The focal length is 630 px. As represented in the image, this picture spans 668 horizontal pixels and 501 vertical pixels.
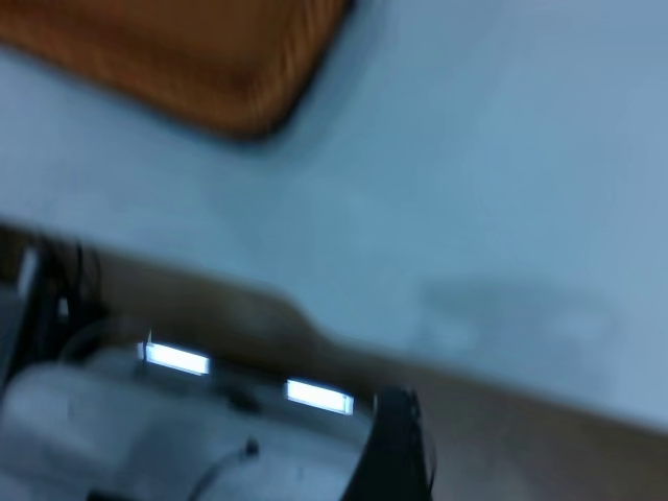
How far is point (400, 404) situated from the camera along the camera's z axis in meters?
0.111

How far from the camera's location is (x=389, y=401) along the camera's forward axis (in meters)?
0.113

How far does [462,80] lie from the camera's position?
50.9 cm

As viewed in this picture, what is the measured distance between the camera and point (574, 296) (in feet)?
1.616

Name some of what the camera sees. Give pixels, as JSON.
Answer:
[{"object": "brown basket", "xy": [179, 53]}]

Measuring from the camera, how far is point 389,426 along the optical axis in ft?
0.341

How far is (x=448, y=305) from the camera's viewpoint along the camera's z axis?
1.655 ft
